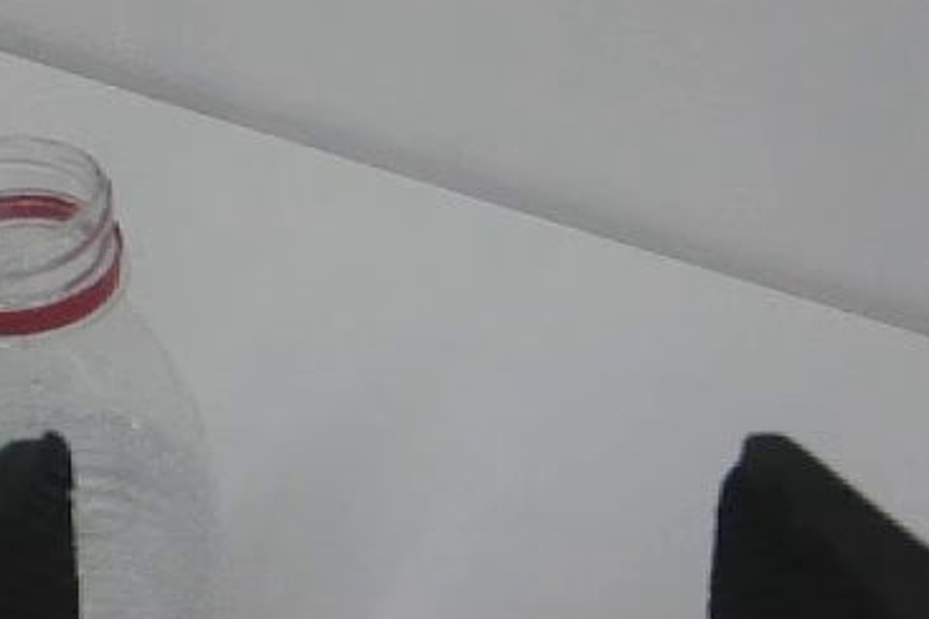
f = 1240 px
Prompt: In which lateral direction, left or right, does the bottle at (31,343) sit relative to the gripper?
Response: Left.

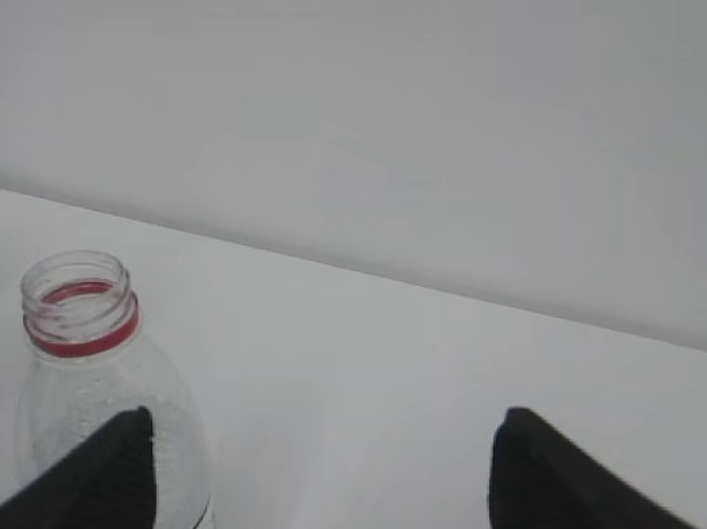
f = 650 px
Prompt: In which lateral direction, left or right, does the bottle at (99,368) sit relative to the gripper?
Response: Left.

